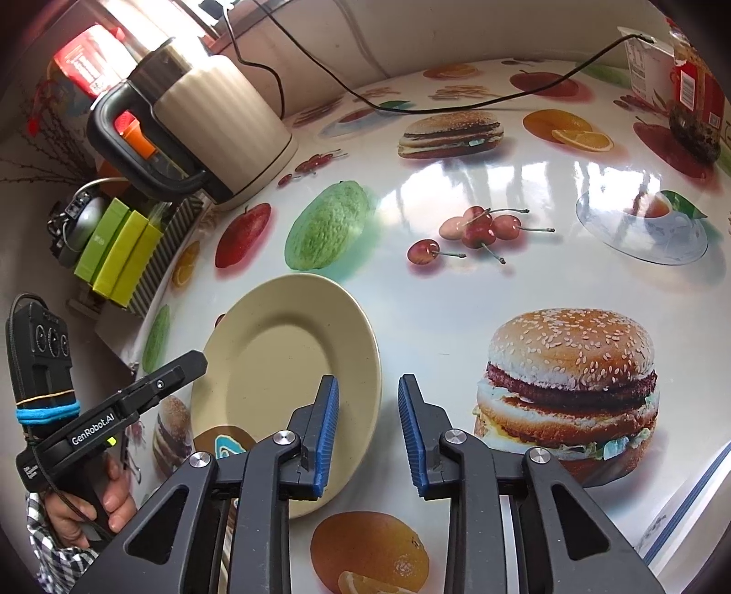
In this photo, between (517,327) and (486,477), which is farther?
(517,327)

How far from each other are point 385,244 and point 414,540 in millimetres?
169

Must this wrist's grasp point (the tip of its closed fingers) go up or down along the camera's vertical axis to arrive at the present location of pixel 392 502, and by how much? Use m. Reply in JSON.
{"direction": "down", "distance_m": 0.054}

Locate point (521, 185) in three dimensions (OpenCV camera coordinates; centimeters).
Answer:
(10.1, -8.0, 14.9)

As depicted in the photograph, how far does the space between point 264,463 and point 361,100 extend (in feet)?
1.37

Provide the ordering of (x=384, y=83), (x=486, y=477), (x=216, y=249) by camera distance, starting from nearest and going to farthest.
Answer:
(x=486, y=477) < (x=216, y=249) < (x=384, y=83)

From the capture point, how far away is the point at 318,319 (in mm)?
156

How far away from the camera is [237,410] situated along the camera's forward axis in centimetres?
16.2

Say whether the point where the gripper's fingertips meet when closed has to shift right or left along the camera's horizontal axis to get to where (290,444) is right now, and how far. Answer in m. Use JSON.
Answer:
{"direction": "left", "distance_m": 0.023}

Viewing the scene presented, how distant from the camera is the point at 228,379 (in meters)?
0.18

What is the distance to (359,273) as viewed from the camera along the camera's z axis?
175 millimetres

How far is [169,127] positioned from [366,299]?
0.29m

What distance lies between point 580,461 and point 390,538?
0.09 meters

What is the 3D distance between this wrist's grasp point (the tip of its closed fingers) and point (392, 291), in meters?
0.06

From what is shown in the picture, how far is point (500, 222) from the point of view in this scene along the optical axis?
0.14 metres

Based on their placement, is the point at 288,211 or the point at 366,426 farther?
the point at 288,211

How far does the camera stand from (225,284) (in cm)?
24.4

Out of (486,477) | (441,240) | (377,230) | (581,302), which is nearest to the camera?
(486,477)

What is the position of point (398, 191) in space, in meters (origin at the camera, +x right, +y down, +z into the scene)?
(0.024, -0.087, 0.193)

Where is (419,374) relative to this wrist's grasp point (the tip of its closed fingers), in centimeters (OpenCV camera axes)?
(2.5, -0.5, 0.3)

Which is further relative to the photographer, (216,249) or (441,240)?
(216,249)

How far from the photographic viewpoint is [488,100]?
203mm

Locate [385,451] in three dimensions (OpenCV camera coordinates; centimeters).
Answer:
(1.0, 6.8, 12.2)

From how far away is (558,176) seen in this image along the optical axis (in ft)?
0.45

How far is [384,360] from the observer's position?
0.469 feet

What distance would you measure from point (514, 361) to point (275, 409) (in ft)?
0.43

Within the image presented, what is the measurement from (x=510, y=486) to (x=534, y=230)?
0.13m
